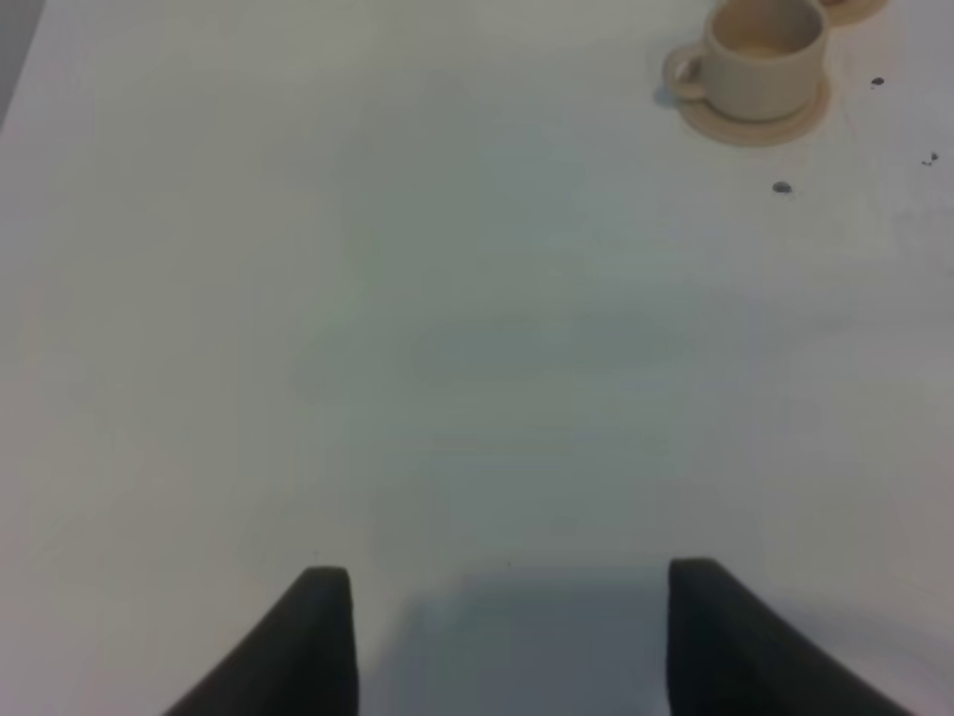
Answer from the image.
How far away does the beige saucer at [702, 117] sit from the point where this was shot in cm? That's 42.2 cm.
